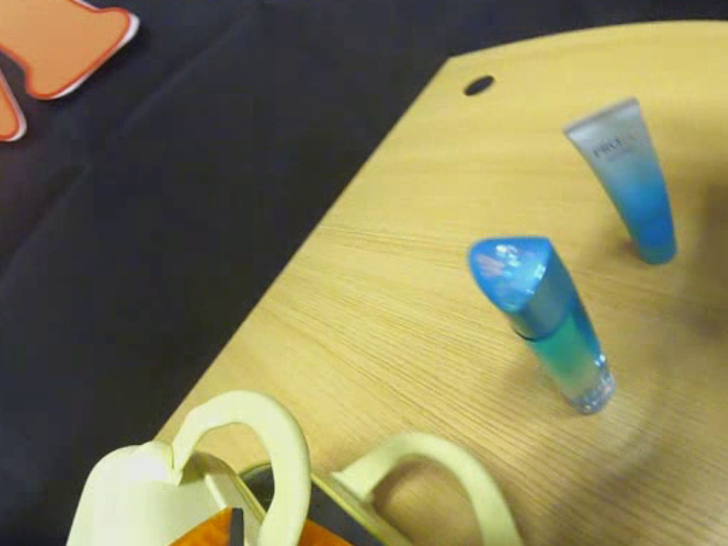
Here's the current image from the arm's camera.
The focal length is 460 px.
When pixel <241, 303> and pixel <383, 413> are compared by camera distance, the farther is pixel <241, 303>.
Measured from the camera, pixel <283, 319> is 56.1cm away.
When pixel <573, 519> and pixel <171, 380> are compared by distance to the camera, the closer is pixel <573, 519>.
